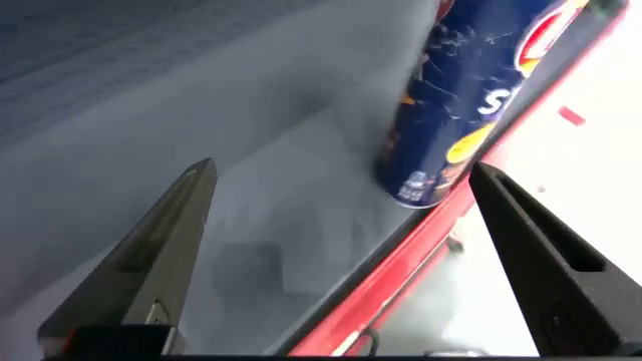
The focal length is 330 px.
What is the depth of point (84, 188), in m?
0.281
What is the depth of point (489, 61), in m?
0.166
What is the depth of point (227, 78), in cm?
36.2
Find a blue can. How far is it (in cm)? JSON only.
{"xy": [494, 35], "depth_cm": 15.6}
